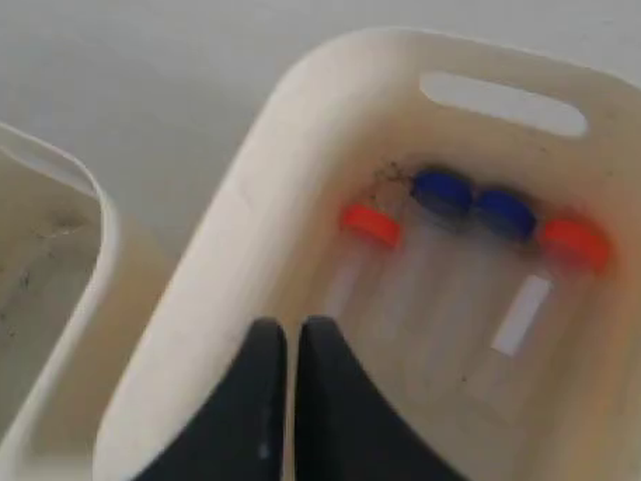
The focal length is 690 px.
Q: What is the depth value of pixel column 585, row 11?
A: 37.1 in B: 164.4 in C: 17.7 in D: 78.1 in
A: C: 17.7 in
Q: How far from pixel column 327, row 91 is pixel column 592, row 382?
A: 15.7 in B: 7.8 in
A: B: 7.8 in
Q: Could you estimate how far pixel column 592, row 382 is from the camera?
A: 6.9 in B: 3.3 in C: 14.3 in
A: C: 14.3 in
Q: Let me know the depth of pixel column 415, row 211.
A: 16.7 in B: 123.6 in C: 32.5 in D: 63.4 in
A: A: 16.7 in
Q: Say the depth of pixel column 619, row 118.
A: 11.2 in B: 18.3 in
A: A: 11.2 in
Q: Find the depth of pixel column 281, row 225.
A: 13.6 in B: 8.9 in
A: A: 13.6 in
